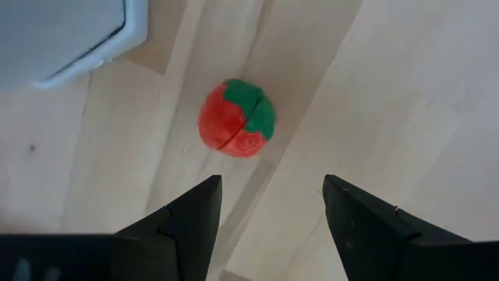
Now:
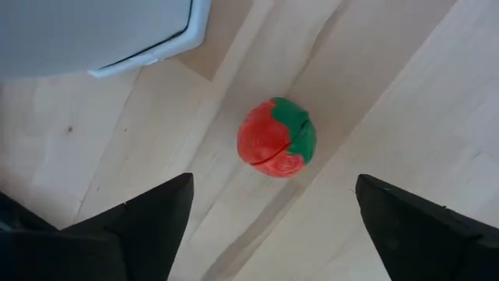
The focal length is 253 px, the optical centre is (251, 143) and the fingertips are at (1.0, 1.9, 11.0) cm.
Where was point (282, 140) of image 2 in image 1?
[237, 120]
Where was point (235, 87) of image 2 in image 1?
[190, 77]
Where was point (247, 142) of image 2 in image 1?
[206, 128]
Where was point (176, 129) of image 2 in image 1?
[140, 129]
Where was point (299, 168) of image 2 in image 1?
[261, 144]
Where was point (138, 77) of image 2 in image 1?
[90, 82]
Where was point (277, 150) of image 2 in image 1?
[235, 130]
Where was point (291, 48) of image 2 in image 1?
[237, 30]
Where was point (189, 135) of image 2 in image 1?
[154, 133]
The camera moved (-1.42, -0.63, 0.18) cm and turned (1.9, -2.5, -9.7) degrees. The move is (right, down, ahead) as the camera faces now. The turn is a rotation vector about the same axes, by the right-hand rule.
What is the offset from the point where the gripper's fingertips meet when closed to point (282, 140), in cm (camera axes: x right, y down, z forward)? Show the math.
Match in image 1: (237, 120)
Lens distortion: small
With the camera's turn undone = (237, 120) rotated by (-1.9, 2.5, 9.7) degrees = (251, 127)
Disparity in x = 251 - 282 = -31 px
Pixels from centre = 251 - 251 = 0 px
Depth = (focal length * move right - pixels from centre * move ahead) / disparity = (253 * (-1.42) - 0 * 0.18) / (-31) = (-359.26 - 0) / (-31) = -359.26 / (-31) = 11.6 cm
Right of the camera = (x - centre x) * depth / focal length = (282 - 251) * 11.6 / 253 = 1.4 cm
Down from the camera = (y - centre y) * depth / focal length = (140 - 143) * 11.6 / 253 = -0.1 cm
From the fingertips = (right, down, depth) - fingertips = (1.4, -0.1, 11.6) - (1.0, 1.9, 11.0) = (0.4, -2.0, 0.6) cm
Between the fingers? maybe
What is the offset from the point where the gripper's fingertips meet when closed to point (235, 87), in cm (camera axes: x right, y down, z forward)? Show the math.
Match in image 1: (190, 77)
Lens distortion: small
With the camera's turn undone = (190, 77) rotated by (-1.9, 2.5, 9.7) degrees = (213, 78)
Disparity in x = 213 - 235 = -22 px
Pixels from centre = 213 - 251 = -38 px
Depth = (focal length * move right - pixels from centre * move ahead) / disparity = (253 * (-1.42) - (-38) * 0.18) / (-22) = (-359.26 - (-6.84)) / (-22) = -352.42 / (-22) = 16.0 cm
Right of the camera = (x - centre x) * depth / focal length = (235 - 251) * 16.0 / 253 = -1.0 cm
Down from the camera = (y - centre y) * depth / focal length = (87 - 143) * 16.0 / 253 = -3.5 cm
From the fingertips = (right, down, depth) - fingertips = (-1.0, -3.5, 16.0) - (1.0, 1.9, 11.0) = (-2.0, -5.4, 5.0) cm
Between the fingers? no
